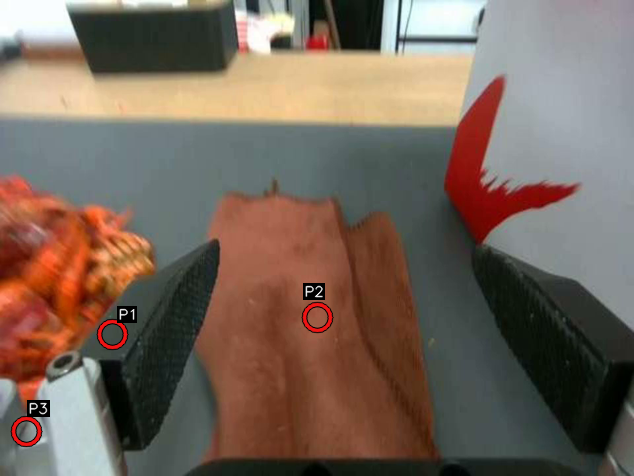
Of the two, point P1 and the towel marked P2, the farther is the towel marked P2.
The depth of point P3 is 6.4 cm.
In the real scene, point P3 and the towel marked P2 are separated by 13.4 cm, point to point.
